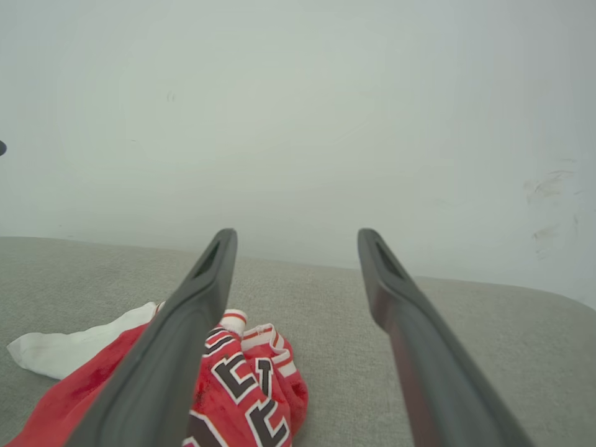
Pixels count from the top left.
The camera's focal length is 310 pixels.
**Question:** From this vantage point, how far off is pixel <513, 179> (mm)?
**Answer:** 559mm

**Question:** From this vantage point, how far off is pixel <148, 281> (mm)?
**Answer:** 404mm

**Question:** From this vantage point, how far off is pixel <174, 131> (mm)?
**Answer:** 622mm

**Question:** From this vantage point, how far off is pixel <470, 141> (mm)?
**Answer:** 549mm

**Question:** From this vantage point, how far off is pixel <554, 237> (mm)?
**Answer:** 583mm

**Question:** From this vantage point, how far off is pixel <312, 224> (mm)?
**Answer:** 644mm

